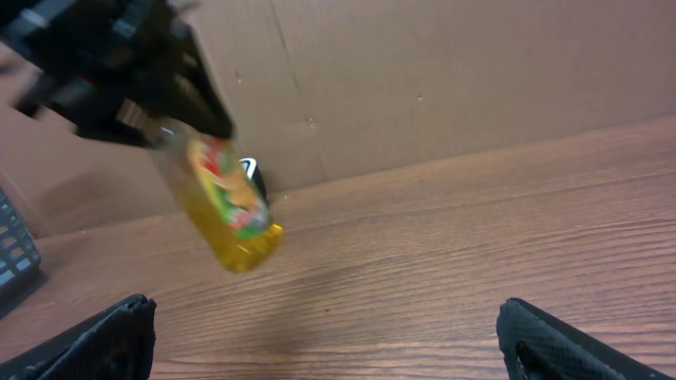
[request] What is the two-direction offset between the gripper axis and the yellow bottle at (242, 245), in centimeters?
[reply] Move the gripper 7.1 cm left and 7.6 cm down.
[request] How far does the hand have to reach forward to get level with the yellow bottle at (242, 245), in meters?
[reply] Around 0.147 m to go.
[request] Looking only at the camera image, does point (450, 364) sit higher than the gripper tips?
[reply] No.
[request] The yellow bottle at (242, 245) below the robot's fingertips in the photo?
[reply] No.
